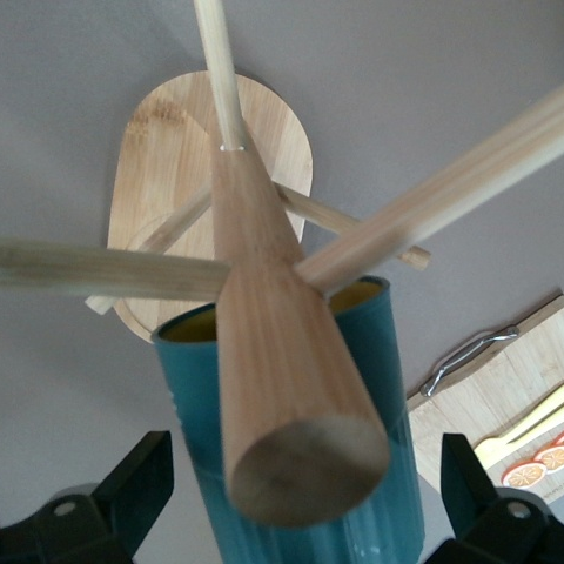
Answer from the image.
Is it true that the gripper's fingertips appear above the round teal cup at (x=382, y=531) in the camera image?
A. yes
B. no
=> A
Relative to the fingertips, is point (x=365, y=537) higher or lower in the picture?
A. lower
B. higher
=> A
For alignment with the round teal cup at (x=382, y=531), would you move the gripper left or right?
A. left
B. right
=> B
